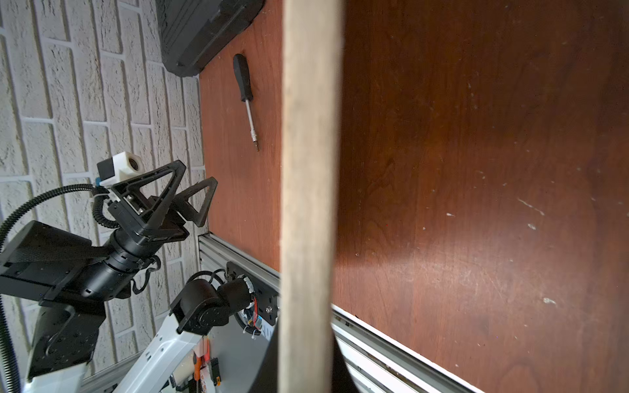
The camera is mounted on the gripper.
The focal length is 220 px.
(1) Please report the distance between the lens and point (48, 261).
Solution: About 26.0 centimeters.
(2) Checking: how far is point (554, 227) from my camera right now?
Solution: About 16.9 centimeters.
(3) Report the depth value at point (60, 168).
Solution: About 50.4 centimeters.
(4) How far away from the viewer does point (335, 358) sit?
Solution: About 6.5 centimeters.
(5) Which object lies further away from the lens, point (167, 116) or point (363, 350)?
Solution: Point (167, 116).
